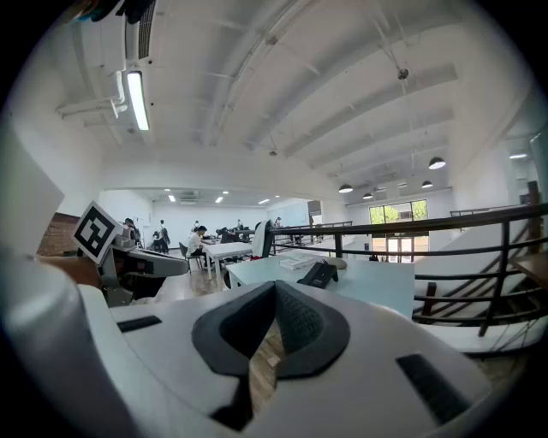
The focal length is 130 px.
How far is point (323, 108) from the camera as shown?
8.452 ft

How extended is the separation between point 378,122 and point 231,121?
4.099 metres

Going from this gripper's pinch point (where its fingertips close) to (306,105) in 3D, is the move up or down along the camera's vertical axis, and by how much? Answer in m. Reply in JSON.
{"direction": "up", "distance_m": 2.776}

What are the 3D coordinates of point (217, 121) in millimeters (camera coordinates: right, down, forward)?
(-1317, -2221, 2427)

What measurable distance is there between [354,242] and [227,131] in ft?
25.465

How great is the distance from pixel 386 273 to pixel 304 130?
4.110 metres

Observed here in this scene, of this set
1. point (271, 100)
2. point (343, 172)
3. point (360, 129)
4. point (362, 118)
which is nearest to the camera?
point (271, 100)

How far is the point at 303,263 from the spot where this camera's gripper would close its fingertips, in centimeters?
92.4

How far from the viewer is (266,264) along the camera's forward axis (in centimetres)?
108.0

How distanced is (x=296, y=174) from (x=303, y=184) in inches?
20.18

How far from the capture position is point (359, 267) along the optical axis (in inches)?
30.22

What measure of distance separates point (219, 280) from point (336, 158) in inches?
206.77

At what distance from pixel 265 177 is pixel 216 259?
10.809 ft

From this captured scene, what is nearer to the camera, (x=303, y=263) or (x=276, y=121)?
(x=303, y=263)

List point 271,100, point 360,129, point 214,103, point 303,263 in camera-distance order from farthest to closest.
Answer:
point 360,129, point 271,100, point 214,103, point 303,263

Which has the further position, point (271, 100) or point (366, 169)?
point (366, 169)

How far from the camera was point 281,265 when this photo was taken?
1.015 metres

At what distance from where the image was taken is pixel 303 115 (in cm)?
284.6

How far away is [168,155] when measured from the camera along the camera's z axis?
110.46 inches

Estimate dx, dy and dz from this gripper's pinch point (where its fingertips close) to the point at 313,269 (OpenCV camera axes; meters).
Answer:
(0.211, 0.216, 0.539)

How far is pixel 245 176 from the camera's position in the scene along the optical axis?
3.926 m

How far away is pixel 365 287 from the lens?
500 millimetres

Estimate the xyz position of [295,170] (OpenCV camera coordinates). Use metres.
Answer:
(0.820, -1.908, 4.956)

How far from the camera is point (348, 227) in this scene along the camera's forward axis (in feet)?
3.562

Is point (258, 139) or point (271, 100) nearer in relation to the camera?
point (271, 100)

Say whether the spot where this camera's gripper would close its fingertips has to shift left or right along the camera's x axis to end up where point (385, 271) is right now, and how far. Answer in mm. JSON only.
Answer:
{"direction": "right", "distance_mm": 666}

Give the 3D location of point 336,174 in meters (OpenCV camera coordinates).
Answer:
(2.867, -2.065, 5.523)
